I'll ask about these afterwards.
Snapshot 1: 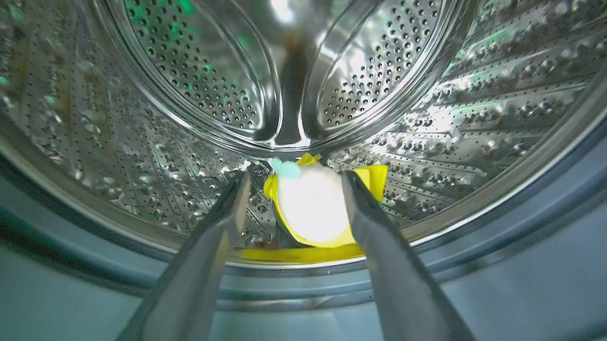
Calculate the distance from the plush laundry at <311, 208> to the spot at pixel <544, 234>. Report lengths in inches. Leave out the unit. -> 5.9
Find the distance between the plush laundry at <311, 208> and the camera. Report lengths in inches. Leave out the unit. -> 7.1
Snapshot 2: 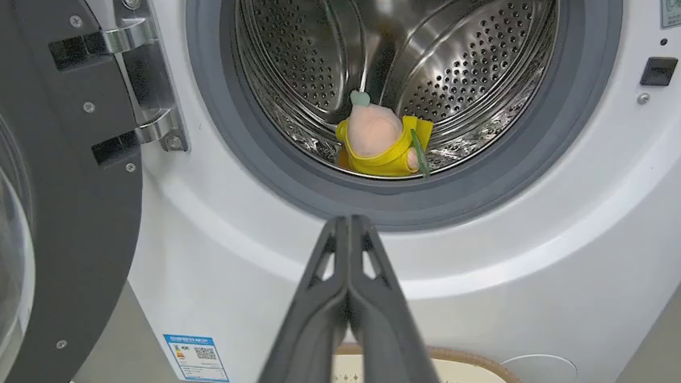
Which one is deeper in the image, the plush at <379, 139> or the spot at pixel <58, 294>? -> plush at <379, 139>
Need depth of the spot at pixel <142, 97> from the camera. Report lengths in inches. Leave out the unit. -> 14.0
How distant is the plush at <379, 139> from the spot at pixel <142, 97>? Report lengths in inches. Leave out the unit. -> 9.8
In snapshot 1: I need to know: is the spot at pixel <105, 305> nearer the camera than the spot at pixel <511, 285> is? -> Yes.
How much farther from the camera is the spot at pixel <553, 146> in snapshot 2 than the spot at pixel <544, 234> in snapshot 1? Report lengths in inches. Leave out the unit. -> 8.0
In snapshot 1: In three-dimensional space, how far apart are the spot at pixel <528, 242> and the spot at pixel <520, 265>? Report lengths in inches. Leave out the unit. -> 0.6
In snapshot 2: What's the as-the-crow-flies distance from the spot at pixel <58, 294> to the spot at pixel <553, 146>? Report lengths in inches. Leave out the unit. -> 16.7
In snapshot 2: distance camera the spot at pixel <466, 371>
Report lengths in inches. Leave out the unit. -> 18.2
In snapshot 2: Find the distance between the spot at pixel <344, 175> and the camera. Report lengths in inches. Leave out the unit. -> 18.5
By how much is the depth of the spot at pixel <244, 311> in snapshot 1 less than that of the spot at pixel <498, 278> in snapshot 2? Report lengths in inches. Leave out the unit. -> 9.7
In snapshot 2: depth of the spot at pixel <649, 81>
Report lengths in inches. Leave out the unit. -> 11.7
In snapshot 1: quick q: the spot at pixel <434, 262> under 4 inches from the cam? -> No.
